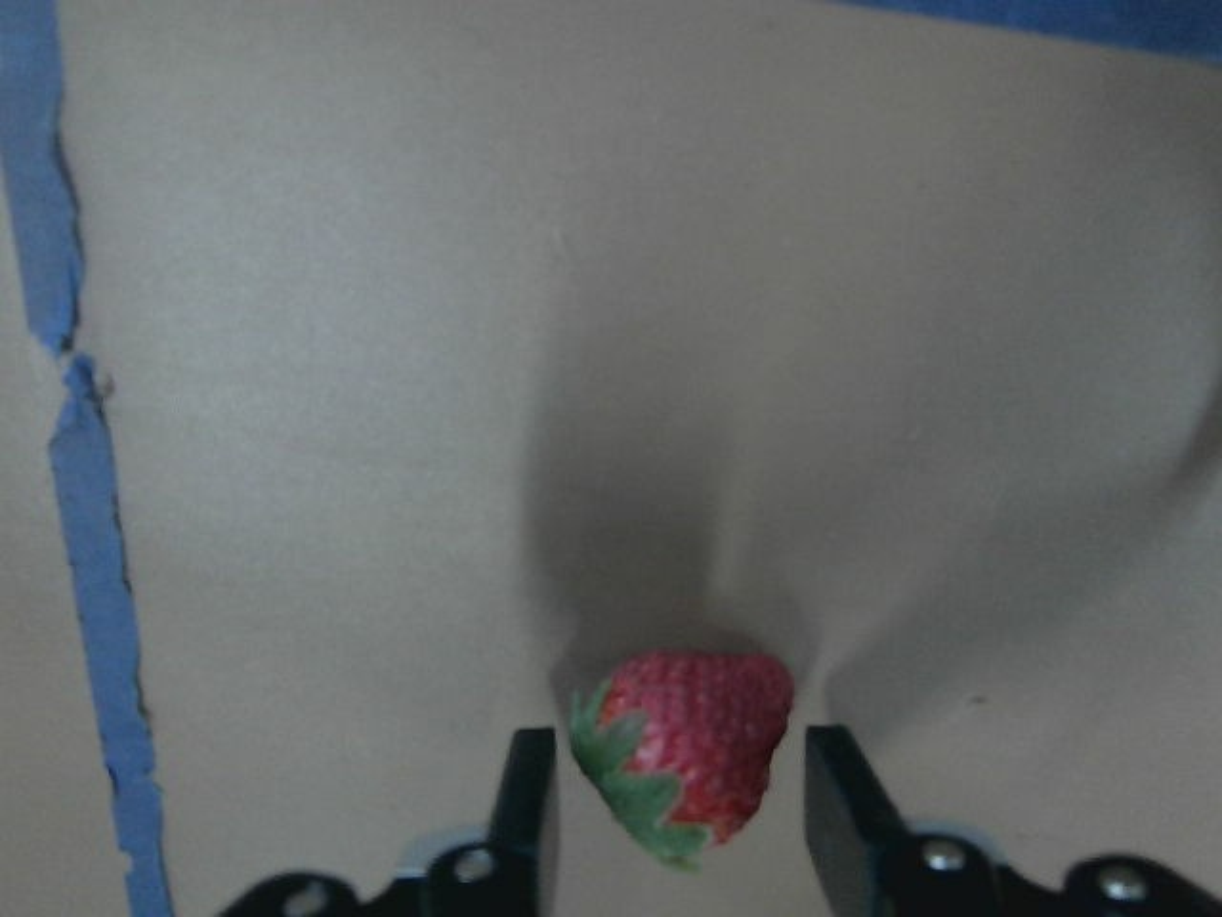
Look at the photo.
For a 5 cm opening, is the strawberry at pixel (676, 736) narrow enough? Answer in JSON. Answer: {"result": true}
